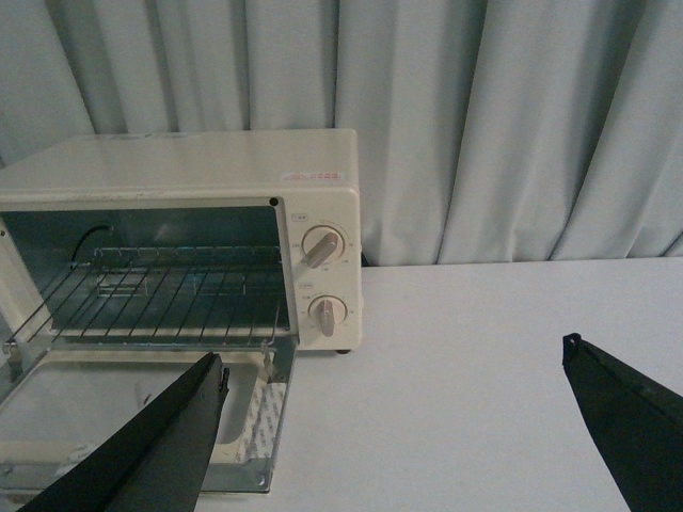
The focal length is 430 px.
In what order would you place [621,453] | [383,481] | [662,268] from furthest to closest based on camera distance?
1. [662,268]
2. [383,481]
3. [621,453]

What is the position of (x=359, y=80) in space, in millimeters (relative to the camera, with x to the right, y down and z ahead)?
(19, -202, 473)

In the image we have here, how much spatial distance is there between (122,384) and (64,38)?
0.387 meters

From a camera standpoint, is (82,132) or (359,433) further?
(82,132)

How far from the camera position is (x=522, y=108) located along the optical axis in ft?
1.593

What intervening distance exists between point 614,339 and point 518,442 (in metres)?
0.207

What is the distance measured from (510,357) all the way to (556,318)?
0.339 ft

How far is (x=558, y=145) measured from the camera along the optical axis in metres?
0.525

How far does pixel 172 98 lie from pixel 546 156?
0.463 metres

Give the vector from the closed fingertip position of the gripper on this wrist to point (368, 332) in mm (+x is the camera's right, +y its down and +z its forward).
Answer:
(24, 62, 407)

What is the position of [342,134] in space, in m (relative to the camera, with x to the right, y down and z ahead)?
(0.000, -0.144, 0.484)

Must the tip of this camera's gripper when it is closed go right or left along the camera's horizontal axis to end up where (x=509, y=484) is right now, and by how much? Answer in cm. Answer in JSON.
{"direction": "right", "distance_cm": 12.9}

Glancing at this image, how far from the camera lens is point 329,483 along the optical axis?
0.348m

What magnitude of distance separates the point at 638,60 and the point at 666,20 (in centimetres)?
3.8

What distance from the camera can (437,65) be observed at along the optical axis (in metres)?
0.469

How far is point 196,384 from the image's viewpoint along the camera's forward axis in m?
0.085

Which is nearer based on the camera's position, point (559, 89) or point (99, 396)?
point (99, 396)

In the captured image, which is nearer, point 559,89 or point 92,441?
point 92,441

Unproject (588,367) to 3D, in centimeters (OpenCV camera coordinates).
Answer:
(5.3, 2.3, 9.1)

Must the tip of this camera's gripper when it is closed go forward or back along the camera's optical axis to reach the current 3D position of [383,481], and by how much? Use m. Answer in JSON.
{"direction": "forward", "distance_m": 0.248}

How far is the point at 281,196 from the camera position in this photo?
0.350 meters

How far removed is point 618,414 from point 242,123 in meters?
0.504

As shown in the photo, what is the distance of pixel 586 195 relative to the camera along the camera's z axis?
0.555 m

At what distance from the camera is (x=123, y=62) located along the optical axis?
470mm

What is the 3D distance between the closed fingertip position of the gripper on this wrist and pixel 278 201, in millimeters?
269

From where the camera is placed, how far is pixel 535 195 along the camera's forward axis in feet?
1.842

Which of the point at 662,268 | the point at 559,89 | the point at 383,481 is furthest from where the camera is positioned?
the point at 662,268
